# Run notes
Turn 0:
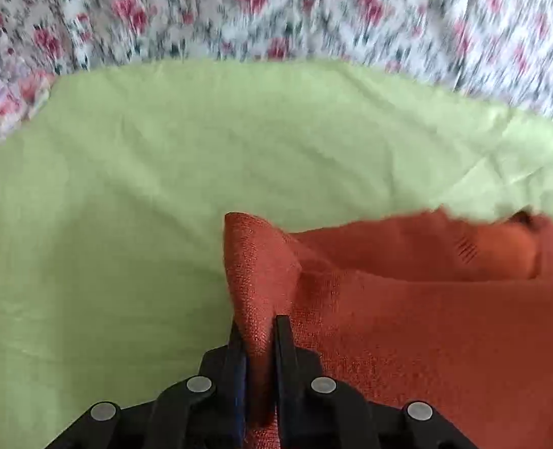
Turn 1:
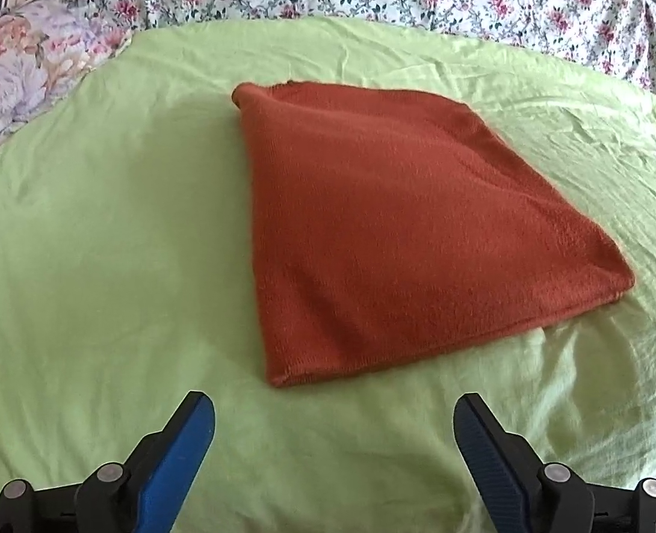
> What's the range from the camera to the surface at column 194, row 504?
approximately 5.2 inches
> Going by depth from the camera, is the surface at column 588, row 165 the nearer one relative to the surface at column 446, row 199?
no
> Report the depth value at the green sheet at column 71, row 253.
approximately 8.8 inches
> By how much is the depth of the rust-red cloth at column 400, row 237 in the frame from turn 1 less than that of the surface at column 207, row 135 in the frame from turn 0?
2.4 inches
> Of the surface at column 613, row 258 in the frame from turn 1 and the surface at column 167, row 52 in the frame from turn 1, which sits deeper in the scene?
the surface at column 167, row 52 in the frame from turn 1
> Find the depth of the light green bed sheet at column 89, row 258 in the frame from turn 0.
approximately 7.0 inches
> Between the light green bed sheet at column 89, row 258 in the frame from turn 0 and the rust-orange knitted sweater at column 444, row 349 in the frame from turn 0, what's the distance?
approximately 8.3 inches
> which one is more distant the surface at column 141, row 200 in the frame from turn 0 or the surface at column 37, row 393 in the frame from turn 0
the surface at column 141, row 200 in the frame from turn 0
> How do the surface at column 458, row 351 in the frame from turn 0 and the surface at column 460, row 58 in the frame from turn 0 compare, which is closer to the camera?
the surface at column 458, row 351 in the frame from turn 0
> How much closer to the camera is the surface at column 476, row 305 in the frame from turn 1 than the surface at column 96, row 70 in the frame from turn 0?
5.2 inches
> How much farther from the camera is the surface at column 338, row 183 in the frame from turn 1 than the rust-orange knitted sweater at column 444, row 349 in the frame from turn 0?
3.8 inches
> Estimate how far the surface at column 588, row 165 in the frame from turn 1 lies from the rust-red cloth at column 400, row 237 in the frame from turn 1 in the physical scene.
approximately 12.6 inches
